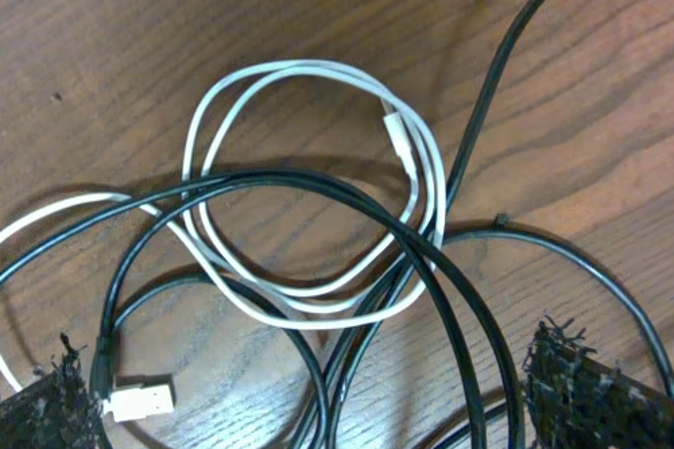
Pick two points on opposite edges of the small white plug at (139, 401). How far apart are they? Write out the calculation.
True size ~ 3.1 cm
Endpoints: (102, 407), (172, 397)
Size in pixels = sqrt((172 - 102)**2 + (407 - 397)**2) = 71 px
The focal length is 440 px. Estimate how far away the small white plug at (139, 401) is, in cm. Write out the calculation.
Distance from the camera = focal length * true size / size in pixels = 440 * 3.1 / 71 = 19.2 cm
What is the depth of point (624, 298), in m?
0.182
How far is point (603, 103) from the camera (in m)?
0.179
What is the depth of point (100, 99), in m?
0.185
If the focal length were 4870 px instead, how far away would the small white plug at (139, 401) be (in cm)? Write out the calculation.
Distance from the camera = focal length * true size / size in pixels = 4870 * 3.1 / 71 = 212.6 cm
